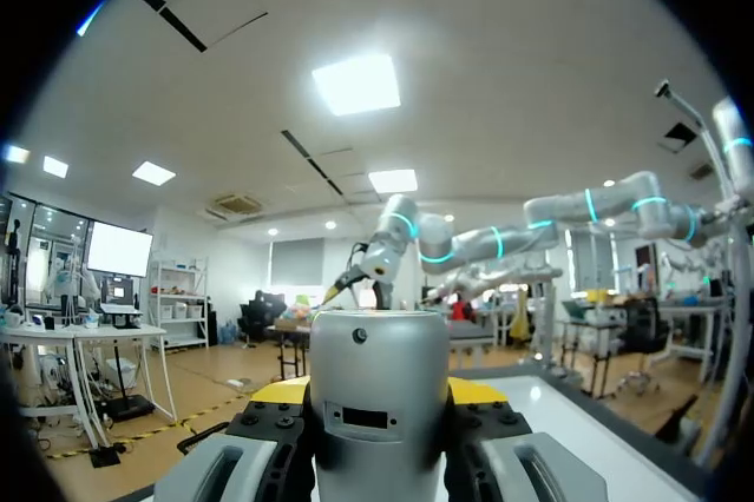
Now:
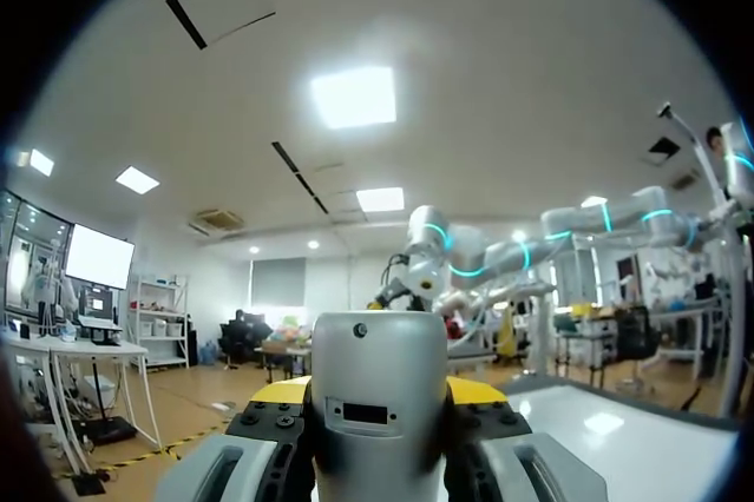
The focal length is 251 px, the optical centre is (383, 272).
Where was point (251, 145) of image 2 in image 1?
[261, 134]
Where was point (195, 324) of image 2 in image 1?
[215, 305]
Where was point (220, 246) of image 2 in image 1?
[238, 230]
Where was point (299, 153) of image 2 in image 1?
[308, 140]
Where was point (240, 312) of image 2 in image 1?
[259, 293]
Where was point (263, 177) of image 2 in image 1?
[276, 163]
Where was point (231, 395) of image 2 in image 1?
[249, 372]
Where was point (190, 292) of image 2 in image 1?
[210, 275]
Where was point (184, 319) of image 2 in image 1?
[204, 301]
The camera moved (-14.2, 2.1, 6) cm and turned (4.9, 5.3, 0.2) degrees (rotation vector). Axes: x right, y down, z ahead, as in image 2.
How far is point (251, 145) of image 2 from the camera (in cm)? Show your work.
In image 1: (261, 134)
Lens distortion: too large to triangulate
Depth by eye ≈ 199.2 cm
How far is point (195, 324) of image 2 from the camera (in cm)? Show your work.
In image 1: (215, 305)
Lens distortion: too large to triangulate
Depth by eye ≈ 392.0 cm
